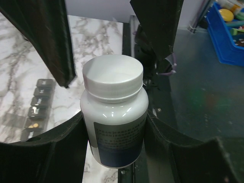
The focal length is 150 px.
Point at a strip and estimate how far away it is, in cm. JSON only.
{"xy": [36, 110], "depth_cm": 35.1}
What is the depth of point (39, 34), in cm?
6.1
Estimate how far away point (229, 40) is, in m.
0.56
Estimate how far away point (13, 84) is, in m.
0.41
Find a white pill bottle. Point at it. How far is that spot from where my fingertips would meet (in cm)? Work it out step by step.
Where the fingertips would meet: pixel (116, 112), depth ~ 14.9 cm
White pill bottle: pixel (113, 114), depth ~ 9.0 cm
Ahead = object depth - fingertip depth = 9.0 - 14.9 = -5.9 cm
Right of the fingertips ~ 0.1 cm
Down from the fingertips ~ -0.6 cm
Total distance = sqrt(ahead**2 + right**2 + down**2) = sqrt((-5.9)**2 + 0.1**2 + (-0.6)**2) = 5.9 cm
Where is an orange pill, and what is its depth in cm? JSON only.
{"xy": [35, 125], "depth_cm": 34.2}
